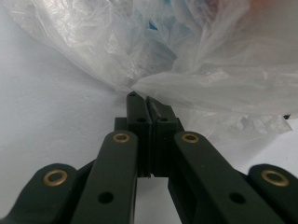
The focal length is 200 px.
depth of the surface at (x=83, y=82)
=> 109 mm.
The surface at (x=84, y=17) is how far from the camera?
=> 118 mm.
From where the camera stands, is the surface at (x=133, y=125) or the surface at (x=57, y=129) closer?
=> The surface at (x=133, y=125).
